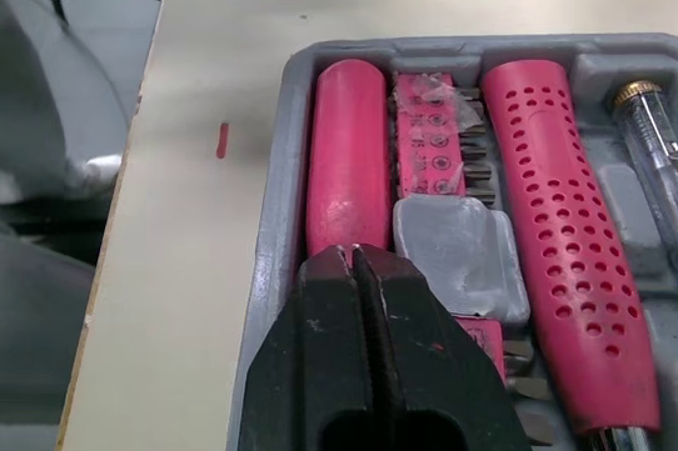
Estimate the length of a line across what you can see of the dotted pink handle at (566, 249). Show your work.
True size ≈ 2.1 cm
Edge pixels: (522, 261), (618, 237)
Size in pixels = √((618 - 522)² + (261 - 237)²) = 99 px
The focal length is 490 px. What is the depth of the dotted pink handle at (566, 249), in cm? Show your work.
Distance = focal length × true size / size in pixels = 490 × 2.1 / 99 = 10.4 cm
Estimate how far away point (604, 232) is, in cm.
10.8
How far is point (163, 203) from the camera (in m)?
0.150
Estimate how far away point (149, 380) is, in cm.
12.0
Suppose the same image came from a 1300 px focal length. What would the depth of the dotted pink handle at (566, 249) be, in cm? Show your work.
Distance = focal length × true size / size in pixels = 1300 × 2.1 / 99 = 27.6 cm
